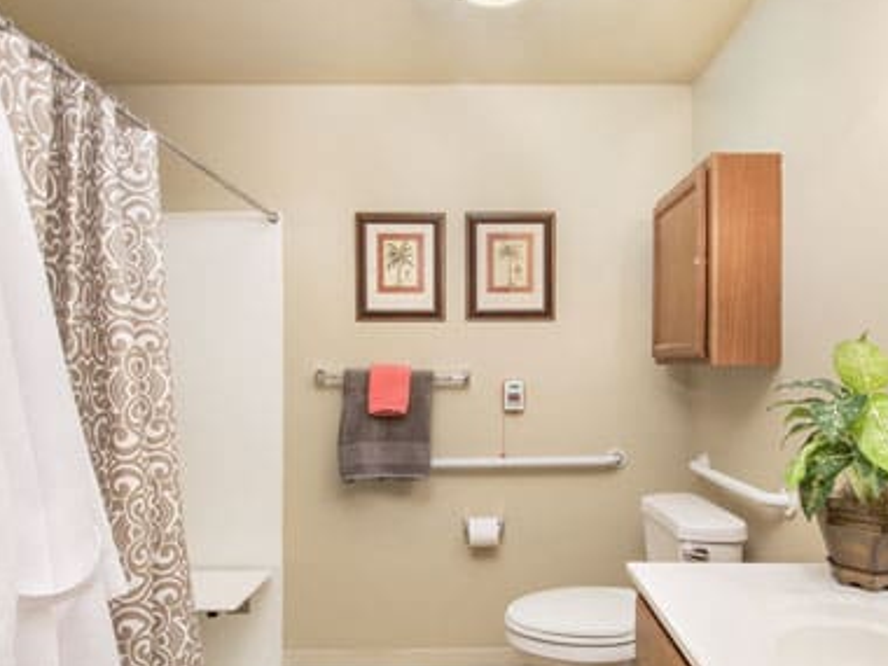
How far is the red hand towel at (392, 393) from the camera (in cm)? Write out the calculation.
Edges: (389, 364), (389, 417)
True span ≈ 20.5 cm
Apparent span = 417 - 364 = 53 px
Focal length ≈ 620 px
Depth = focal length · true span / apparent span = 620 · 20.5 / 53 = 239.8 cm
